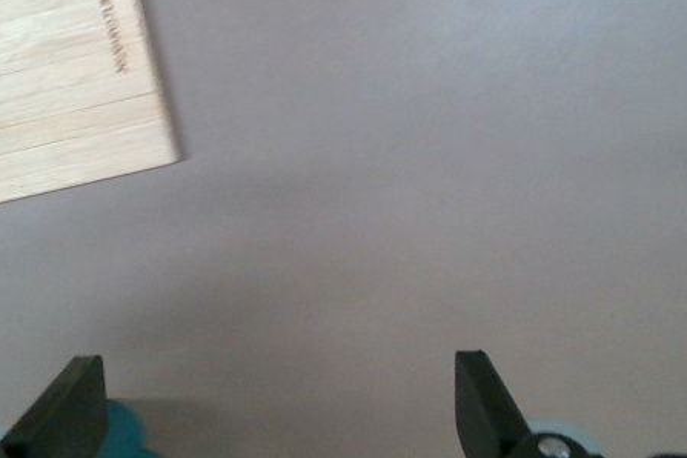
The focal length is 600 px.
Input: If we only count the gripper's forward direction, how far is the cutting board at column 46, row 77 from the fingertips? Measure in centimeters. Leave out the unit.
Output: 36.0
Input: Measure the sideways offset of the cutting board from the jaws. Measure in centimeters. Leave out the unit. Count left as positive.
Output: 22.3
Input: Based on the hand-eye camera, up or down to aim at the cutting board?
Output: up
